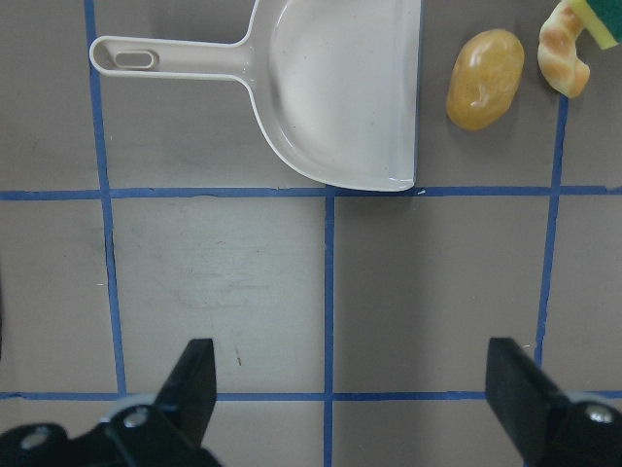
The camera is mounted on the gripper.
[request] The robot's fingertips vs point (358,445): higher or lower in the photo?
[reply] higher
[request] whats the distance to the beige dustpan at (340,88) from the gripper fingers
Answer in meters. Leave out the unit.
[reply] 0.354
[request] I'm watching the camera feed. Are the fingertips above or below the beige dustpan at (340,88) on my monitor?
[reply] below
